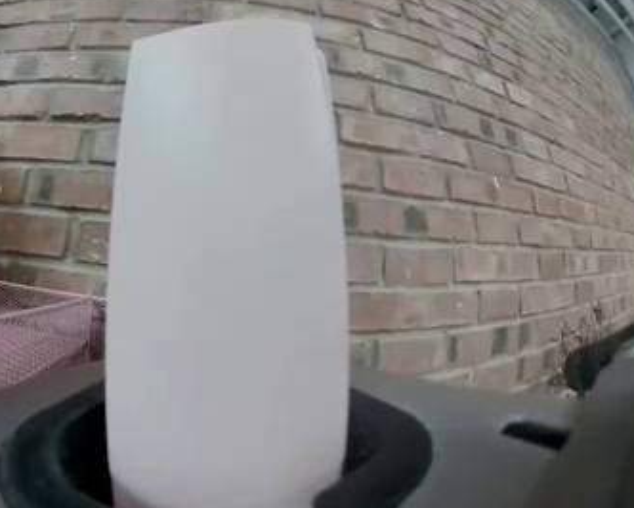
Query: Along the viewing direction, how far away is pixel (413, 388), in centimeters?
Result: 8.6 cm.
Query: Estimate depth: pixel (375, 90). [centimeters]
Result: 40.3 cm.
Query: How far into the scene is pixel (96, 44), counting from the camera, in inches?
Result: 9.5 in.
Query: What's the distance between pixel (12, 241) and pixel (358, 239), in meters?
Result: 0.408 m.
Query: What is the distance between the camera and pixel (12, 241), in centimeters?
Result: 19.6 cm.
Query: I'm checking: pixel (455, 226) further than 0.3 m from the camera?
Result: Yes.
